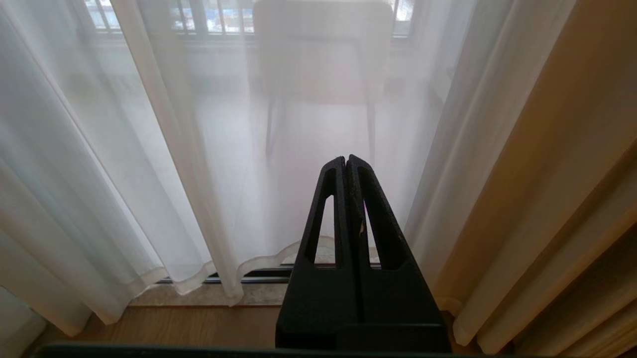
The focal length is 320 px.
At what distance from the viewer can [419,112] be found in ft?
2.390

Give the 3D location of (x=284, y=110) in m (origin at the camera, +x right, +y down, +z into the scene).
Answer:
(-0.077, -0.153, 0.682)

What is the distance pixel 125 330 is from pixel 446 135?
3.794 ft

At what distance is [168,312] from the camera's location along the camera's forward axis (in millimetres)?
1095

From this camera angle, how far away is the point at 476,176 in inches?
26.75

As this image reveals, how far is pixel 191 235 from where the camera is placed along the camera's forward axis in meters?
0.998

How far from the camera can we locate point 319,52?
1.980 ft

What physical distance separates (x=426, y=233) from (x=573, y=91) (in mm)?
484

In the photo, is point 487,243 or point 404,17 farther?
point 487,243

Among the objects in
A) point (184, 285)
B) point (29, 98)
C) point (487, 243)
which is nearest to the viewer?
point (29, 98)

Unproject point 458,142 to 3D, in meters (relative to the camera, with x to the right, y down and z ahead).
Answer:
(0.295, -0.084, 0.674)

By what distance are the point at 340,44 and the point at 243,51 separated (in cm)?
18.1

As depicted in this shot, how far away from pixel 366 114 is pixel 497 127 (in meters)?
0.267

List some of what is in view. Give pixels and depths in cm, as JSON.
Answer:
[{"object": "door track", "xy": [258, 273], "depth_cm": 119.9}, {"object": "chair", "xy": [320, 54], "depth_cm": 60.7}, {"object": "sheer fabric", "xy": [149, 148], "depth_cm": 73.9}]

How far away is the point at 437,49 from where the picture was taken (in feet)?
2.023

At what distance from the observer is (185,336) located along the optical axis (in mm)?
1037

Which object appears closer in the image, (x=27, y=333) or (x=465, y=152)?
(x=465, y=152)

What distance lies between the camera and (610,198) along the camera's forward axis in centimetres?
59.8
